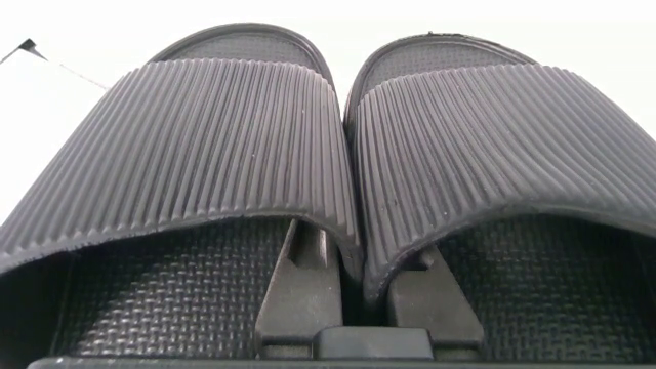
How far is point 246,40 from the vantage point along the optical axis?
14.1cm
